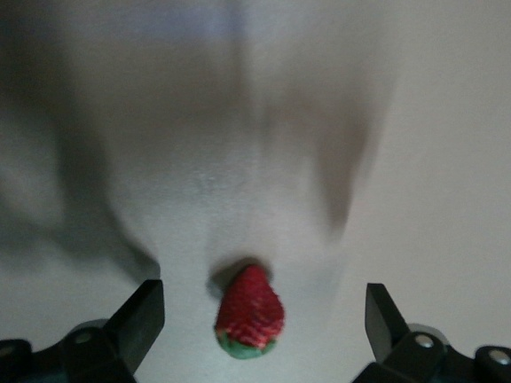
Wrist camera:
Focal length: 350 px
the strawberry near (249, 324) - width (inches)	1.1
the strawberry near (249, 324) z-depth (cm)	14.4
